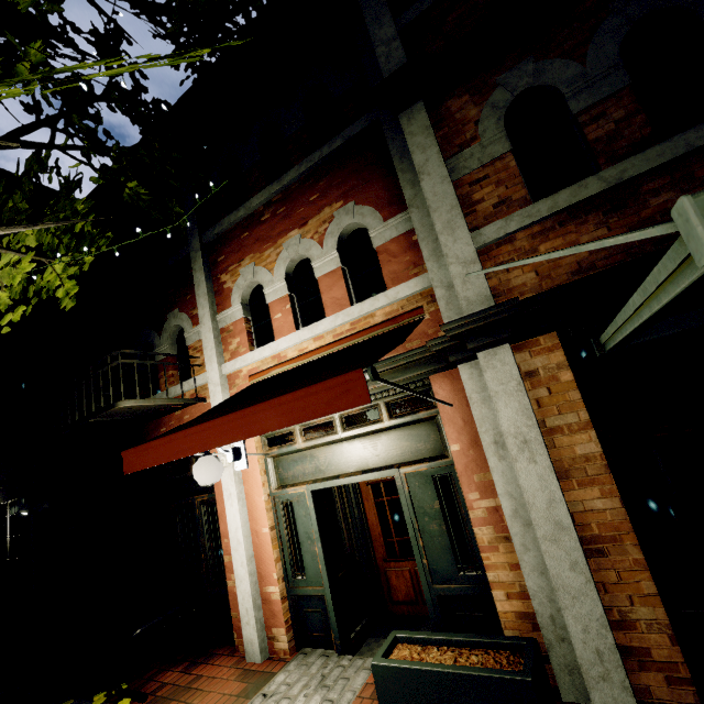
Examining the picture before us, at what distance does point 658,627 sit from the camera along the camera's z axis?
2.62m

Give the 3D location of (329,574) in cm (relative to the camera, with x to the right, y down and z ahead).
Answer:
(-30, 300, 474)

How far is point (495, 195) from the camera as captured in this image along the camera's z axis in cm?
350

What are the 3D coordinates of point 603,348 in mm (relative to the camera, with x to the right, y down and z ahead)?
(2022, -31, 2832)

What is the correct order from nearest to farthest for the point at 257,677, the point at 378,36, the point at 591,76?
the point at 591,76, the point at 378,36, the point at 257,677

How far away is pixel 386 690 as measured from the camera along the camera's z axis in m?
3.25

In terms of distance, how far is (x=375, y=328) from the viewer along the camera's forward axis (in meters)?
4.51

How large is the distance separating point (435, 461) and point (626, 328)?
8.82 feet

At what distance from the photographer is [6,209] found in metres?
3.13

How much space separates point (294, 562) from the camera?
515cm

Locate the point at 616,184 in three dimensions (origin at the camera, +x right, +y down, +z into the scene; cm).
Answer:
(221, -140, 294)

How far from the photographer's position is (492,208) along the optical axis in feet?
11.5

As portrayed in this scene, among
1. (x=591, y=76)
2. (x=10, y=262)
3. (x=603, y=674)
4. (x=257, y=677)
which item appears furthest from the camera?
(x=257, y=677)

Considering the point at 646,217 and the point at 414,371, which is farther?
the point at 414,371

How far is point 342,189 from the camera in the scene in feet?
16.5

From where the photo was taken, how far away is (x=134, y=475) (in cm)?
728

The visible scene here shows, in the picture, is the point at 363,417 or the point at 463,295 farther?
the point at 363,417

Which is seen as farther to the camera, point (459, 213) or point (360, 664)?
point (360, 664)

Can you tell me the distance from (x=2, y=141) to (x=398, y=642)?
19.3ft

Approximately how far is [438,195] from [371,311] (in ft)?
5.18

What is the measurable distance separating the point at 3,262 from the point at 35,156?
1047 mm

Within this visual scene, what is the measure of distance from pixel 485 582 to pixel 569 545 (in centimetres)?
139

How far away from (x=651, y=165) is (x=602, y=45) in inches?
50.5
